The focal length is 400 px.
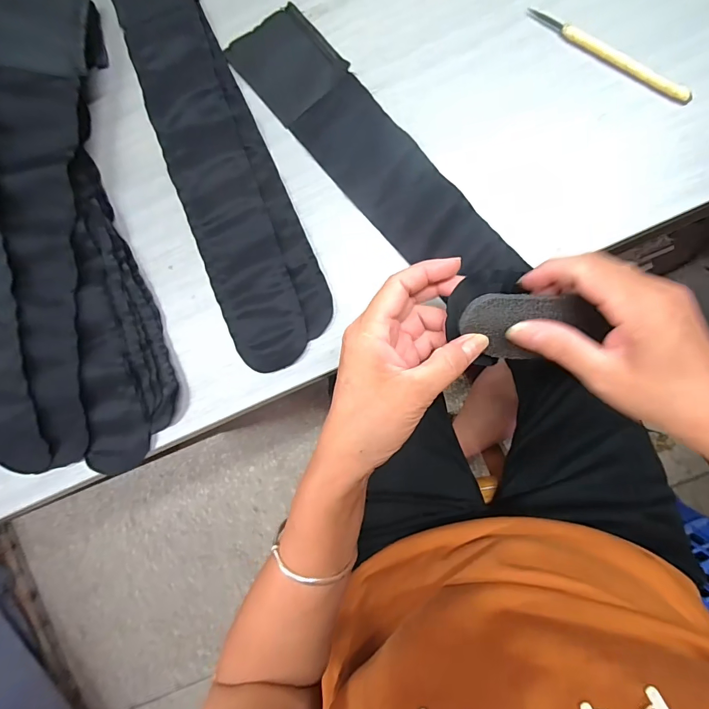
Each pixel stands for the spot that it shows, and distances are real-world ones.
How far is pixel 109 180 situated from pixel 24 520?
3.994ft

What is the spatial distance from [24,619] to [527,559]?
1.389 meters

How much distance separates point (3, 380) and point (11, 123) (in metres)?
0.212

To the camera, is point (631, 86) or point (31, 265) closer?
point (631, 86)

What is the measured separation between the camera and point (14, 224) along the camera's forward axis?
1.127 ft

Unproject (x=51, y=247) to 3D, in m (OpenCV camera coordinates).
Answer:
(-0.246, -0.090, 0.348)

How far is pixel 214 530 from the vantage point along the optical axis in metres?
1.133

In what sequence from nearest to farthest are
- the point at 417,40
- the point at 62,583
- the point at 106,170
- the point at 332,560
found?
the point at 332,560, the point at 417,40, the point at 106,170, the point at 62,583

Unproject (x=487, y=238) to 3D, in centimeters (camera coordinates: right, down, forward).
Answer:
(11.1, -9.6, 31.6)

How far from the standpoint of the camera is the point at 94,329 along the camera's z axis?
14.12 inches

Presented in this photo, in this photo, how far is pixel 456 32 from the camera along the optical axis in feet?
1.058

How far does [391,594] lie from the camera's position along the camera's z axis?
373 millimetres

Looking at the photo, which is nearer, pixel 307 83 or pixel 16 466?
pixel 307 83

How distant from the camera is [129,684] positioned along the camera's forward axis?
1.156 meters

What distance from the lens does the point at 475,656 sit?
0.847ft

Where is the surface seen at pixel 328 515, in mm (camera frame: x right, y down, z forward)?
(-14, 102, 266)

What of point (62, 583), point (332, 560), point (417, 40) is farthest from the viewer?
point (62, 583)

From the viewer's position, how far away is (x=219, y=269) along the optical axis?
35.3 cm

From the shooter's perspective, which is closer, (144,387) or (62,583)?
(144,387)

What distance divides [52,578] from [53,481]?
1.088m

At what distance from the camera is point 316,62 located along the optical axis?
339 millimetres

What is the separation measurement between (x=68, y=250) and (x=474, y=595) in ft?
1.401

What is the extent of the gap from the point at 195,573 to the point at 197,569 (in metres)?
0.012
